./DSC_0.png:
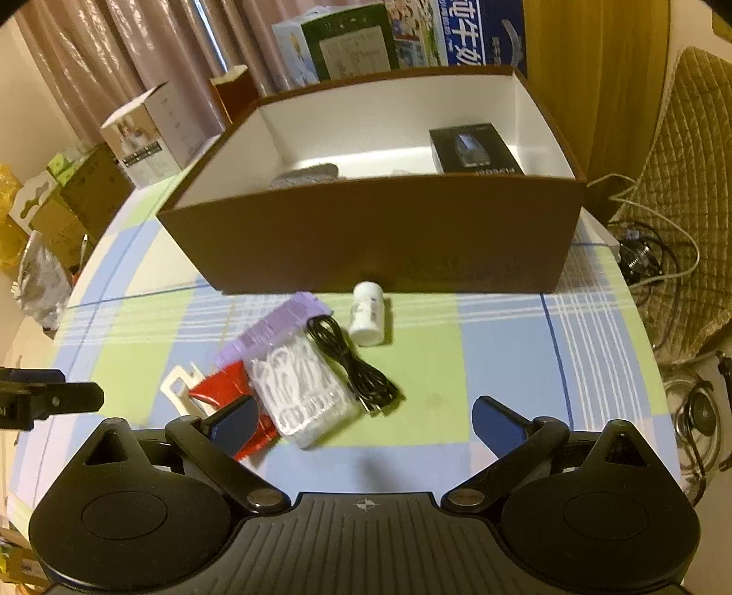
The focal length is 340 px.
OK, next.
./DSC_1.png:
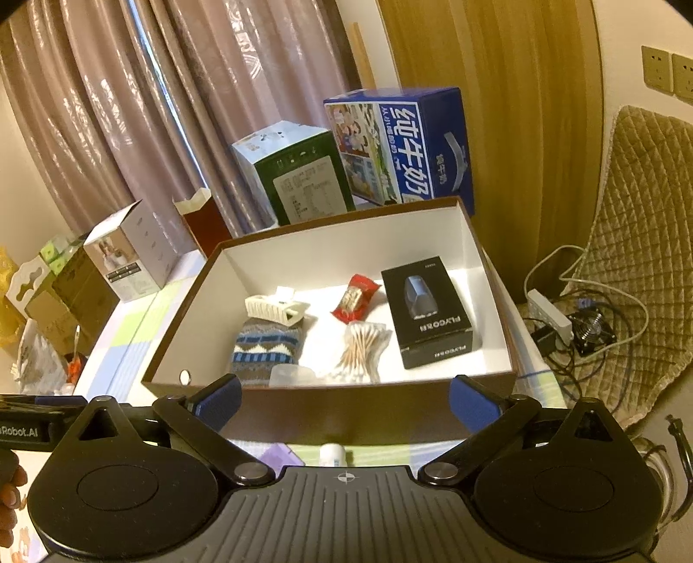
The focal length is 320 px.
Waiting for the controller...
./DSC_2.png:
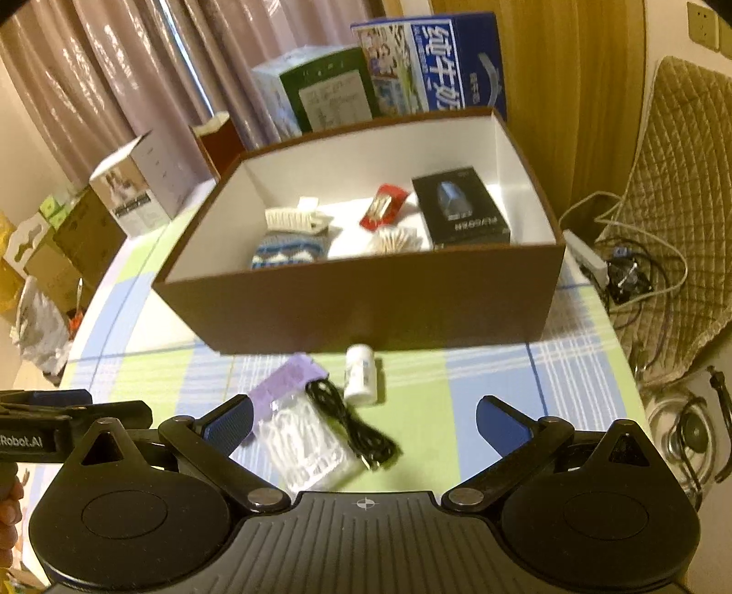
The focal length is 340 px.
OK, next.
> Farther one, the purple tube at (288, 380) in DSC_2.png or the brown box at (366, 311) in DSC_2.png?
the purple tube
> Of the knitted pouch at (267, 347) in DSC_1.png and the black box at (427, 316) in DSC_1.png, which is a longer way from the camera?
the knitted pouch
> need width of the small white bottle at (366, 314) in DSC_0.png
28 millimeters
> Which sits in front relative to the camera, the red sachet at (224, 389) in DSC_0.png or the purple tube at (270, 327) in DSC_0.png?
the red sachet
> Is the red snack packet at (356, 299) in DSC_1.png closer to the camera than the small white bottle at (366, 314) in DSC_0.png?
no
